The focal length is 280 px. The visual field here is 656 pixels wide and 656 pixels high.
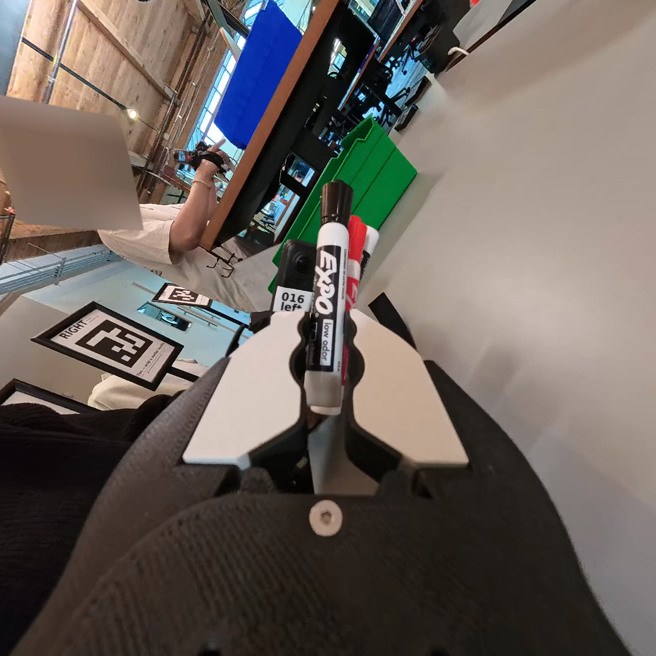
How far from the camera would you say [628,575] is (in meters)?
0.09

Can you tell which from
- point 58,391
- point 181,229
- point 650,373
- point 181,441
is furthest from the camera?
point 58,391

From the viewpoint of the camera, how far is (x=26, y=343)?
11.095 ft

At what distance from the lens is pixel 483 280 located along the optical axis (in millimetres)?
204

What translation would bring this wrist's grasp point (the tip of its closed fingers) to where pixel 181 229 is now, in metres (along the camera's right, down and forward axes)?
(-0.486, -0.321, 0.769)

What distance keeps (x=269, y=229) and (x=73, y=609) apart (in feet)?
15.01

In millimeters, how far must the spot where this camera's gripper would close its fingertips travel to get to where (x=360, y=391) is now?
69

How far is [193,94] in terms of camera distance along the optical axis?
4.89 m

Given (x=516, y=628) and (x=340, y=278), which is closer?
(x=516, y=628)

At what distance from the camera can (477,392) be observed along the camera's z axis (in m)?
0.17

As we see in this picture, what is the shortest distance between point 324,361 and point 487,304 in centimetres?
13.2

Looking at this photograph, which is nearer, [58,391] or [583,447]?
[583,447]

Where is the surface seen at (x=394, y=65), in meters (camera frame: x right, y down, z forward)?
(0.984, -3.867, 4.053)

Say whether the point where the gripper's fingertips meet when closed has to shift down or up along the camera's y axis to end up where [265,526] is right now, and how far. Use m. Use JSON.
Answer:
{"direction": "down", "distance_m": 0.042}

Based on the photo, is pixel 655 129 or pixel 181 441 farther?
pixel 655 129

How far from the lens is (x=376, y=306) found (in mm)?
276

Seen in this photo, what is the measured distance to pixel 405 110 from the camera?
601mm

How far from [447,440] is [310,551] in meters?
0.04

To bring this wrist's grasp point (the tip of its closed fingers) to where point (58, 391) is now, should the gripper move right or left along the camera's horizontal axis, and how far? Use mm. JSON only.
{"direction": "left", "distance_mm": 3487}

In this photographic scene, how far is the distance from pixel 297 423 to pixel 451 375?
148mm

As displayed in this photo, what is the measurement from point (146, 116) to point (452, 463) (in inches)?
255.47

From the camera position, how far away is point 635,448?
0.335 ft

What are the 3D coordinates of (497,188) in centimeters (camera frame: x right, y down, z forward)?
(14.7, -12.1, 23.8)

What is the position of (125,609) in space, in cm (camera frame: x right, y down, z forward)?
(-2.9, 4.1, 4.0)

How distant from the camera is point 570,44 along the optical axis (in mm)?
247

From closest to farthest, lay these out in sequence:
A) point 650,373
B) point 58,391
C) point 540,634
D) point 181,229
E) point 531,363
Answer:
point 540,634 < point 650,373 < point 531,363 < point 181,229 < point 58,391

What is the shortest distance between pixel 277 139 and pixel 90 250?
5484mm
